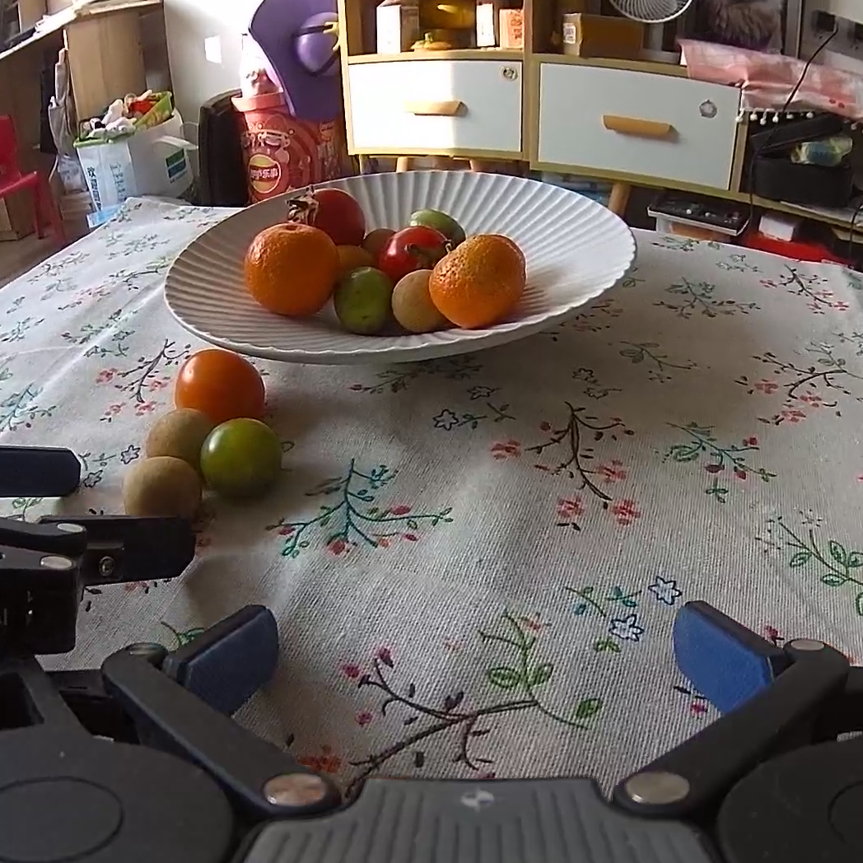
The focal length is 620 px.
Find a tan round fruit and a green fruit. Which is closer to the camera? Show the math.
Tan round fruit: at (413, 308), depth ≈ 23.9 cm
Green fruit: at (240, 453), depth ≈ 18.3 cm
Depths: 18.3 < 23.9
Answer: green fruit
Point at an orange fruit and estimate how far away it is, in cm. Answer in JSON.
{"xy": [290, 267], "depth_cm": 22.9}
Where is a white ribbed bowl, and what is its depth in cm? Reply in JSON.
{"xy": [578, 249], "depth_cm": 26.6}
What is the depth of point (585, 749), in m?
0.125
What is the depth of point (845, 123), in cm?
78.4
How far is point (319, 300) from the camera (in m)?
0.243
